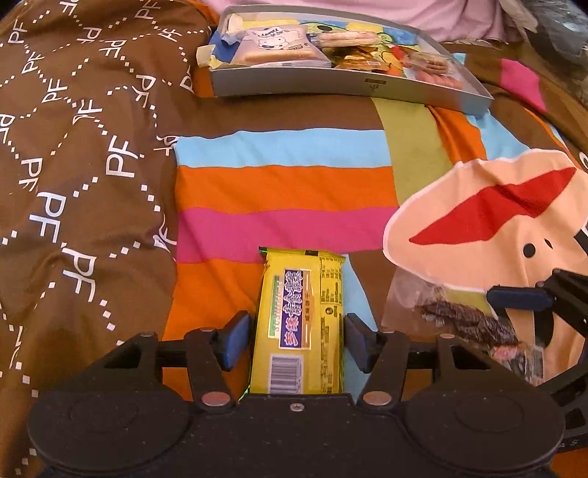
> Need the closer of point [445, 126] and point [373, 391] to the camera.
point [373, 391]
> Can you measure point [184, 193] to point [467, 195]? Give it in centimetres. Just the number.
26.1
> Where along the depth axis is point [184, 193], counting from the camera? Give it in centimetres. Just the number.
19.2
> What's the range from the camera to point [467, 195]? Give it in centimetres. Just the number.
23.5
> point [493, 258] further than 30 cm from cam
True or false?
false
